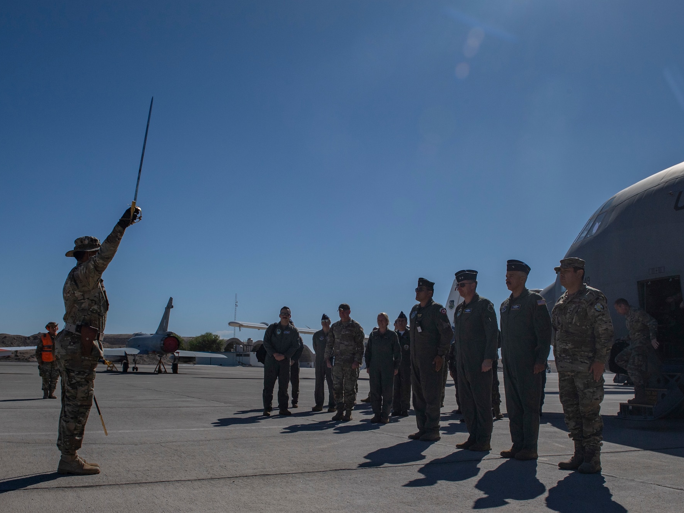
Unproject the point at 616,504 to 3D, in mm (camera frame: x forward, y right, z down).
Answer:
(3387, 1850, 1674)

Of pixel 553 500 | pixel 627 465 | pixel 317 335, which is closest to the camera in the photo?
pixel 553 500

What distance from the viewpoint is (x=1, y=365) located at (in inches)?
1618

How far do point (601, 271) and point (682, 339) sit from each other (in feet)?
5.24

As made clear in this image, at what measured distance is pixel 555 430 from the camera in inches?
285

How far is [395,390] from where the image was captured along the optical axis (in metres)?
9.74

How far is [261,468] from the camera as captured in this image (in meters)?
4.19

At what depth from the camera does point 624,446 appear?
5739 mm

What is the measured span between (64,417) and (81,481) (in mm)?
584

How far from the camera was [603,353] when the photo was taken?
4.74 metres

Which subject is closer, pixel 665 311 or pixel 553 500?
pixel 553 500

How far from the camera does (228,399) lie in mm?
11570

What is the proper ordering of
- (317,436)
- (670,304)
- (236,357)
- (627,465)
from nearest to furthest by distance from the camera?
(627,465), (317,436), (670,304), (236,357)

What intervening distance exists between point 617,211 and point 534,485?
6.48 metres

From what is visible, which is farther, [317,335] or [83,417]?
[317,335]

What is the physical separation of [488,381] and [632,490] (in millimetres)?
1808

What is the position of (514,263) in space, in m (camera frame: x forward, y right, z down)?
(5.54, 1.91, 0.08)

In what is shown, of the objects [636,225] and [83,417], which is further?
[636,225]

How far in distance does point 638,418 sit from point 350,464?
224 inches

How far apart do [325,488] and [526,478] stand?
1.72 m

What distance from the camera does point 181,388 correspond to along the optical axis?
15110 mm

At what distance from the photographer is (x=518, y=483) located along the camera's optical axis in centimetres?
394

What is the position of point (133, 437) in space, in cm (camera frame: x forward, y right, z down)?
(572, -243, 211)
